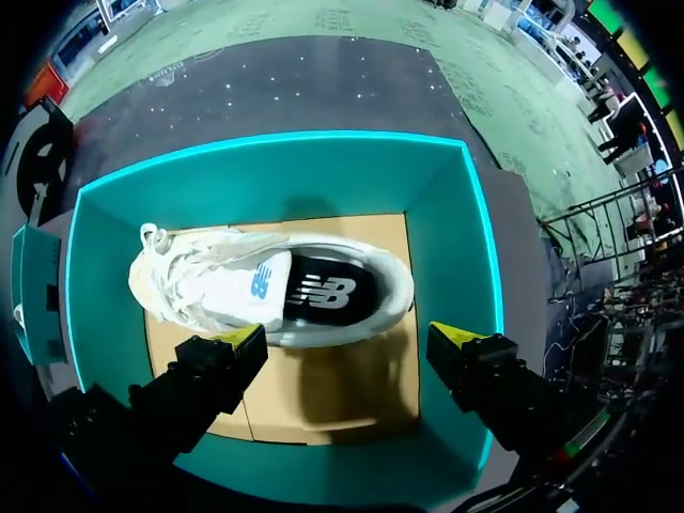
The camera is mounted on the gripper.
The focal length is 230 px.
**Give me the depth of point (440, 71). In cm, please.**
about 148.0 cm

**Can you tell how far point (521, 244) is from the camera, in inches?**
about 11.4 in

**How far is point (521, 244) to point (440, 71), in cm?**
about 207.0 cm

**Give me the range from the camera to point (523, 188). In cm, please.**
about 31.5 cm

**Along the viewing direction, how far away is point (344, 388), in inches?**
about 8.5 in

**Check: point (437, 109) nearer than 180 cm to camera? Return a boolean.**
true

